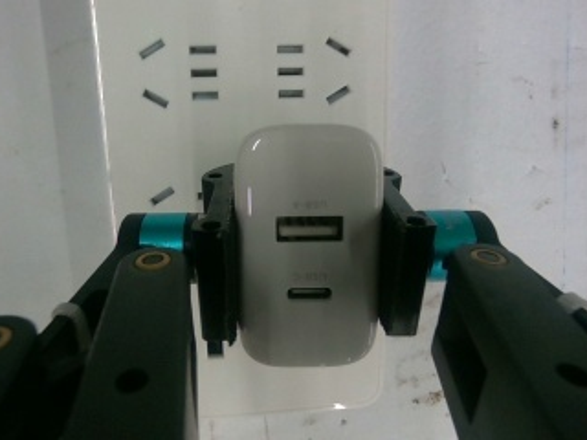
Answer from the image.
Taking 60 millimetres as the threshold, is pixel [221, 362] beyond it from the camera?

Yes

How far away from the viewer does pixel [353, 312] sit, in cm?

About 7.4 centimetres

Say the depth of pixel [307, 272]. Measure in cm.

About 7.0 centimetres

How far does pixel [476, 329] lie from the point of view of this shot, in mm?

About 62 millimetres

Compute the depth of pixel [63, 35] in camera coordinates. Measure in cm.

About 13.2 centimetres

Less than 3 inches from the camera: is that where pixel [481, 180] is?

No

